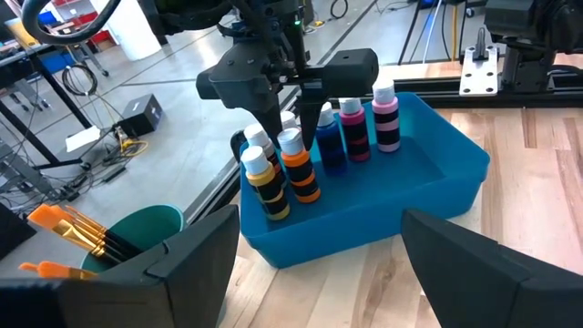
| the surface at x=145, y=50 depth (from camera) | 5.22m. |
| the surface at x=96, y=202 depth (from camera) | 2.16m. |
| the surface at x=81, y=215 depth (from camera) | 0.24m. |
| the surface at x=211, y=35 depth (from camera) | 5.27m. |
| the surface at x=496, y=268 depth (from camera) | 0.06m. |
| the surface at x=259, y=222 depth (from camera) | 0.35m. |
